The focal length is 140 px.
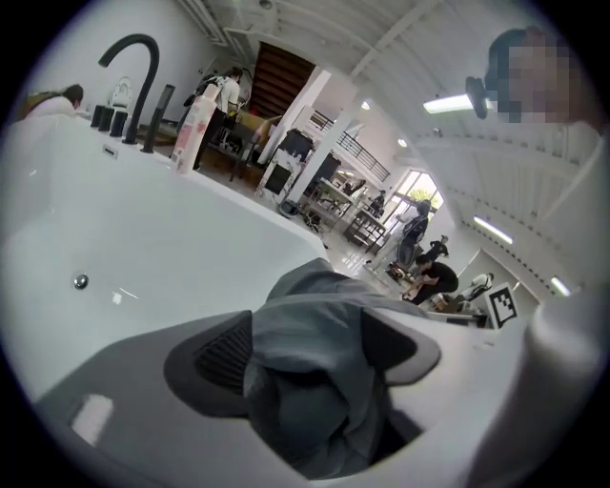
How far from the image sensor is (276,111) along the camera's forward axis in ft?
10.120

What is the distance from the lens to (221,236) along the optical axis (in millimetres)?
292

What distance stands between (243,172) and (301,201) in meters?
1.254

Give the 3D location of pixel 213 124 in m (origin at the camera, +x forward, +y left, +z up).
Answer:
(1.281, 1.179, 1.457)

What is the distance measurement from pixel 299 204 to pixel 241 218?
240.9 cm

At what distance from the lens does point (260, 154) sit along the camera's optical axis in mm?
2534

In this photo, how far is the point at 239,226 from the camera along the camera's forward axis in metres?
0.302

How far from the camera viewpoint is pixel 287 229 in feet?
1.120

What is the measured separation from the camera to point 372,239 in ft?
11.583

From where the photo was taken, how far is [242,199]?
1.060 feet

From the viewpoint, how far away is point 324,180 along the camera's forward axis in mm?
2477

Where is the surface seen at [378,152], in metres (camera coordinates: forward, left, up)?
(7.575, -4.370, 5.540)

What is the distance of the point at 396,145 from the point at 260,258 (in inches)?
418.91

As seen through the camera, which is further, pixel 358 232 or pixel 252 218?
pixel 358 232

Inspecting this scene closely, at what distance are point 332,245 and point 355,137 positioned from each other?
8.305 m

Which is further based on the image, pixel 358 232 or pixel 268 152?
pixel 358 232

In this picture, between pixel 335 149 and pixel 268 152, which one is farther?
pixel 335 149
